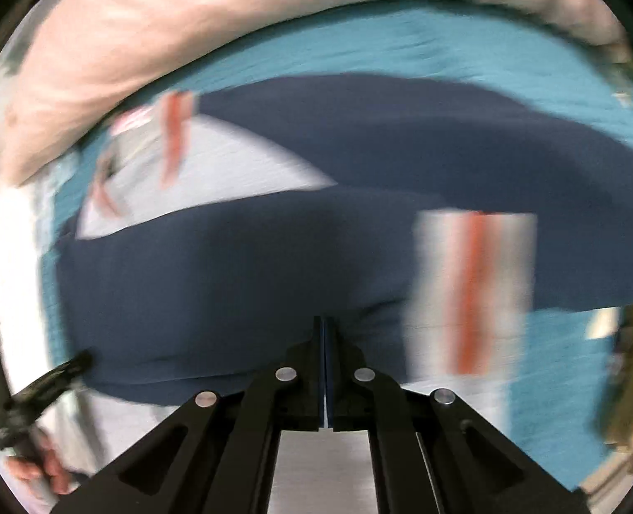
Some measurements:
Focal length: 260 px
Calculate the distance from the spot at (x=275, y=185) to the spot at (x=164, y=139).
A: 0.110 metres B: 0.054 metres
A
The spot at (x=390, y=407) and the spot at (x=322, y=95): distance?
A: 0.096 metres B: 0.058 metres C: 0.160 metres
C
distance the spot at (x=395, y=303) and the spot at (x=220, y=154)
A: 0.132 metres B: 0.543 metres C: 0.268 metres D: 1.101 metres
A
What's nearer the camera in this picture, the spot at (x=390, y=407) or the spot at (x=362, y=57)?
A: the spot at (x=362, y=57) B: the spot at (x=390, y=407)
B
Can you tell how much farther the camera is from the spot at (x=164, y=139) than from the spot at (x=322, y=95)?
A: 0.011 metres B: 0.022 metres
B
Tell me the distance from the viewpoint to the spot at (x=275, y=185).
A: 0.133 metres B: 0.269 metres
A
